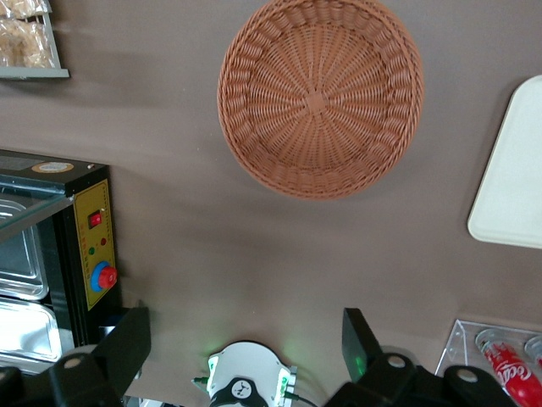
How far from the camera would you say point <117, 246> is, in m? Roughly 0.677 m from the viewpoint.
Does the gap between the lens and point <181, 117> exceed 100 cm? no
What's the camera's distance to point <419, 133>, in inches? I'd say 20.5 in.
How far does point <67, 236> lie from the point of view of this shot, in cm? I'd say 53.0 cm.
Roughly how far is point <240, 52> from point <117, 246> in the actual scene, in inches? About 18.0 in.
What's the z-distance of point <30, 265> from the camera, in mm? Point <30, 265> sits about 570 mm away.
